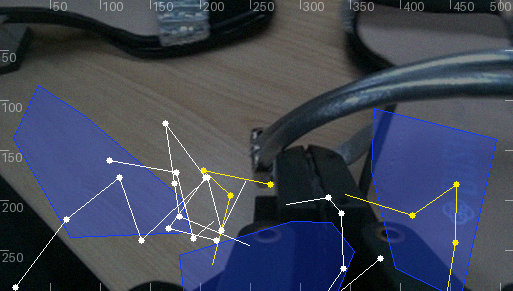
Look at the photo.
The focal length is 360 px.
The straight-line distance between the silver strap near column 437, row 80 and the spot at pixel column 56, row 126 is 21.0 cm.
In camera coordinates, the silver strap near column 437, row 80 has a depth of 7.8 cm.
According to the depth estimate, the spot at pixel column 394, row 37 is 18.9 cm from the camera.
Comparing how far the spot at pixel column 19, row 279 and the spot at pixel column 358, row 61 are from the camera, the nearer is the spot at pixel column 358, row 61.
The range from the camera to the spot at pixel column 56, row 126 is 21.7 cm.
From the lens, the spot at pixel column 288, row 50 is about 22.6 cm away.
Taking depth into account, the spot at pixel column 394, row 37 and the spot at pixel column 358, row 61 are 2.5 cm apart.
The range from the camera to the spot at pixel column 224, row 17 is 23.2 cm.
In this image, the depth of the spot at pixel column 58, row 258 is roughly 24.6 cm.
